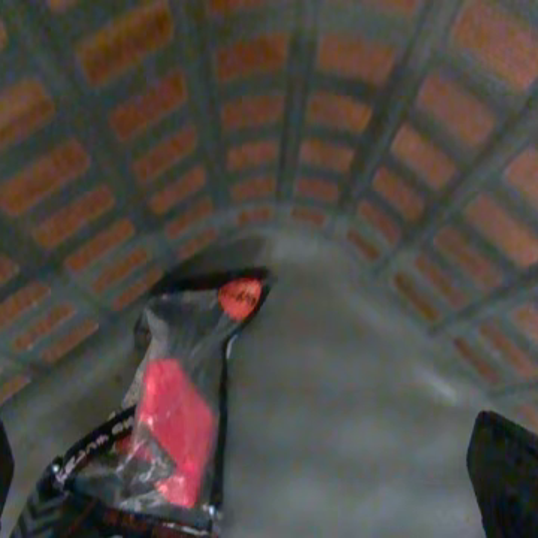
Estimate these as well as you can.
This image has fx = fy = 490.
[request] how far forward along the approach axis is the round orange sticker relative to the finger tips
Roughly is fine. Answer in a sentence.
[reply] Measured along the approach axis, the fingertips are short of the round orange sticker by 106 mm.
